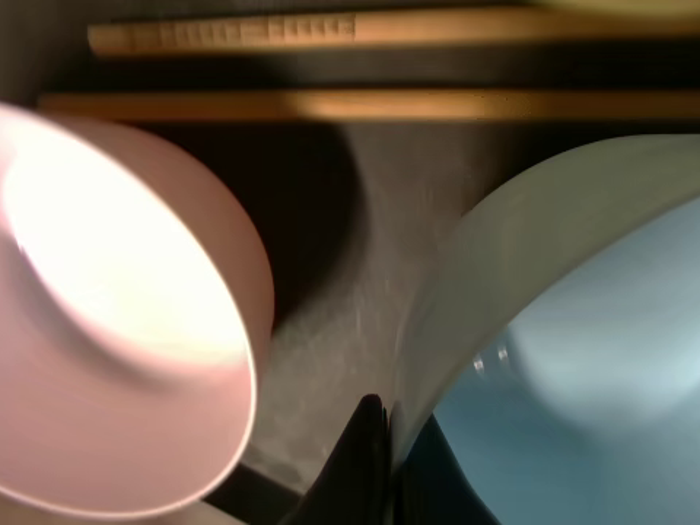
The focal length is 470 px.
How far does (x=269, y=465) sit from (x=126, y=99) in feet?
0.467

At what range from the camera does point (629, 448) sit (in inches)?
5.18

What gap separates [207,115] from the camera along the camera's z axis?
0.455ft

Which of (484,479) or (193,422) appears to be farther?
(193,422)

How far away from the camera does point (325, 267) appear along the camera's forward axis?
0.152m

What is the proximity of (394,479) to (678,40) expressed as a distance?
11.9cm

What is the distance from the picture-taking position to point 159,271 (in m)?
0.163

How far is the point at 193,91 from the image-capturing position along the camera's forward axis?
0.451 ft

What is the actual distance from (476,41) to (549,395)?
10.5cm

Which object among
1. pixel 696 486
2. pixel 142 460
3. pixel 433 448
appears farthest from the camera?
pixel 142 460

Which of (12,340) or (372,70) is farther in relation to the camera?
(12,340)

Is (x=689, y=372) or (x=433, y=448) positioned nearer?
(x=433, y=448)

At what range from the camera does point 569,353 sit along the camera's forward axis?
0.449 feet

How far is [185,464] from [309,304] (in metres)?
0.060

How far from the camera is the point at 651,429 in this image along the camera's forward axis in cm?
13.0

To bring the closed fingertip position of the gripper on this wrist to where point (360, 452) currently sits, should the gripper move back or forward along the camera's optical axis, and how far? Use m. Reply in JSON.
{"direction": "back", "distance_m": 0.025}

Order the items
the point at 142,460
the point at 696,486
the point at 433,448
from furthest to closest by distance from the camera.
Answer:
the point at 142,460 > the point at 696,486 > the point at 433,448

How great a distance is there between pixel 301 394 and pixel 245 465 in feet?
0.154

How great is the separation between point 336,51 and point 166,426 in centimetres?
13.1

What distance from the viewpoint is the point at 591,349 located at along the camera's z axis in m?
0.134

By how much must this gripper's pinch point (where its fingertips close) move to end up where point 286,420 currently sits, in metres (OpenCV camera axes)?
(-0.031, 0.025, 0.086)

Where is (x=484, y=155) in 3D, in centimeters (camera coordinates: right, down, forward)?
(3.8, -3.0, 12.8)

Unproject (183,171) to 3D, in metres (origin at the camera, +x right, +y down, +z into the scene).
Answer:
(-0.043, -0.024, 0.125)

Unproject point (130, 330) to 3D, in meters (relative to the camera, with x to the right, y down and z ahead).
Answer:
(-0.078, 0.024, 0.177)

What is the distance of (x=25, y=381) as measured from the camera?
168 millimetres

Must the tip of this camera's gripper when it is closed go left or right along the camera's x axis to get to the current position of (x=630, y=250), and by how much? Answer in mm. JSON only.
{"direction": "right", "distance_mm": 66}

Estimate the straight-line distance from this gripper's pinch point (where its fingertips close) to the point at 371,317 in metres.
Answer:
0.064
